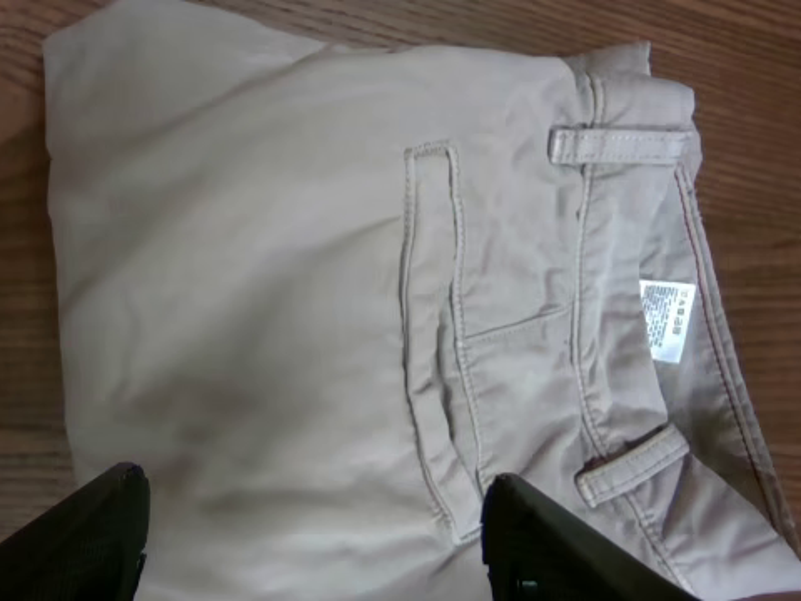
the white label lateral position vs fingertips: 15 cm to the right
lateral correction for the beige cloth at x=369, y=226: right
the white label forward distance from tips along the gripper's pointing direction: 14 cm
the beige cloth depth estimate: 18 cm
